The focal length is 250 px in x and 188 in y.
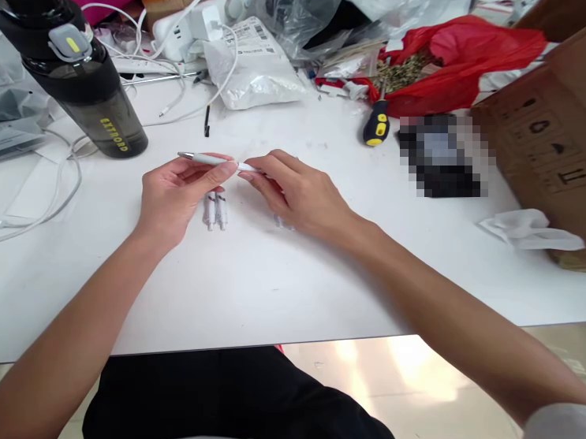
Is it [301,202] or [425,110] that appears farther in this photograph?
[425,110]

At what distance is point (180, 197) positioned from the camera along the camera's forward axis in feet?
0.741

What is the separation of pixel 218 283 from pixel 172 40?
0.551m

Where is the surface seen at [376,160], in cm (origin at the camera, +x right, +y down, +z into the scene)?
(12.7, -12.7, 45.1)

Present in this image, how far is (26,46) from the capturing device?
5.85 inches

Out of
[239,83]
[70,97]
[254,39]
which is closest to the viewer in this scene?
[70,97]

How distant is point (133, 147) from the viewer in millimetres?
316

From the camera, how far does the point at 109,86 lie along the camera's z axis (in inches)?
8.45

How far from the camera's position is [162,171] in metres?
0.238

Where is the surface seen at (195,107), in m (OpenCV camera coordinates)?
(-0.164, -0.257, 0.388)

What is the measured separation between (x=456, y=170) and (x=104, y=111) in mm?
499

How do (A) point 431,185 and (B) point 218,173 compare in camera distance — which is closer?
(B) point 218,173

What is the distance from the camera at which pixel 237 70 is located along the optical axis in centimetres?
36.5

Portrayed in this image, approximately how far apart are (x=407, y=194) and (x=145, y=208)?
1.321 feet

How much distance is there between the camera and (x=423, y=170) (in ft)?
1.538

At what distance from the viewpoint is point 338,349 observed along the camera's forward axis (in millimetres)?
1051

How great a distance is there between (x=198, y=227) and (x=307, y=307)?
185mm

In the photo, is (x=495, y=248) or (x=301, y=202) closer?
(x=301, y=202)

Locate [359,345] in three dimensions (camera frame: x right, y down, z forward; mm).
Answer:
(227, 622, 1069)

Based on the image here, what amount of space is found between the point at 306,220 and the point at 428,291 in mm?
152

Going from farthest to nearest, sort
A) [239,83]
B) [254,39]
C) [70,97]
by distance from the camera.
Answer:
[254,39] → [239,83] → [70,97]

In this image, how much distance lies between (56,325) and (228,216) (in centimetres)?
23.8

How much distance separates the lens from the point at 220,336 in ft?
0.912
